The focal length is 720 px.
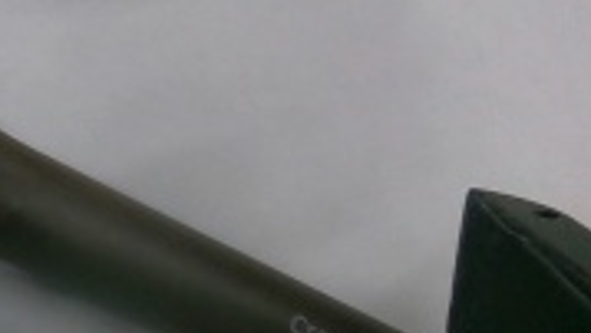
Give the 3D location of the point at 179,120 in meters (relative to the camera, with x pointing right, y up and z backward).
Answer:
(-0.023, 0.009, -0.140)

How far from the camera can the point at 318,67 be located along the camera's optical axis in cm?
15.6

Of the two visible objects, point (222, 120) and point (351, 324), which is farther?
point (222, 120)

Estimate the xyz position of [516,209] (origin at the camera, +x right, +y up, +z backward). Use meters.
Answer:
(0.027, -0.005, -0.096)

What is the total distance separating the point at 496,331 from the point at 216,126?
2.71 inches

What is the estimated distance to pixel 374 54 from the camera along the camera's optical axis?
16.2cm

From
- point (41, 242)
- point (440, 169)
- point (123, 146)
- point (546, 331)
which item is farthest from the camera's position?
point (440, 169)

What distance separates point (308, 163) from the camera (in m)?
0.148

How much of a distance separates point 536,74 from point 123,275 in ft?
0.361

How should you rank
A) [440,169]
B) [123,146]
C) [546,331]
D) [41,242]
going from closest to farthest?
[546,331], [41,242], [123,146], [440,169]

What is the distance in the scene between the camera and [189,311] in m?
0.114

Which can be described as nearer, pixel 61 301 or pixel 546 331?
pixel 546 331

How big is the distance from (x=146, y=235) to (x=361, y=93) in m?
0.063

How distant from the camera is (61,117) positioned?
0.430ft

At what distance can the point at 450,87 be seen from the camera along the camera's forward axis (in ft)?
0.548

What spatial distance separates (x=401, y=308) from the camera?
0.480 ft

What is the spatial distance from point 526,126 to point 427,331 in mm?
54

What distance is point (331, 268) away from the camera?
14.3 centimetres

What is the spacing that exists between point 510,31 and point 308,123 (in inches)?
2.26

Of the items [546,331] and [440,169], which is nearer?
[546,331]

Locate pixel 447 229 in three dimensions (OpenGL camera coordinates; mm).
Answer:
(30, -13, -156)

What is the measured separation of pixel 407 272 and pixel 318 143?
0.031m

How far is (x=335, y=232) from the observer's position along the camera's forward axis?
14.6 centimetres
